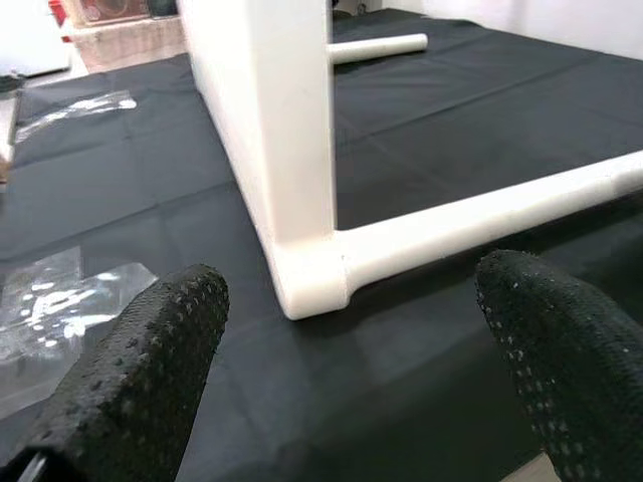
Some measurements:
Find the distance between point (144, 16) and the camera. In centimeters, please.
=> 119.8 cm
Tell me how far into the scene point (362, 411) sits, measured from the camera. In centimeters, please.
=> 19.7 cm
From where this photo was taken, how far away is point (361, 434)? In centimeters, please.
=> 19.0 cm
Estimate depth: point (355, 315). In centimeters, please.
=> 24.1 cm
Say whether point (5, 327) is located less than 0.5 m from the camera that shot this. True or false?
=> true
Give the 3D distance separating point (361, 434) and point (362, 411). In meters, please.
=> 0.011 m
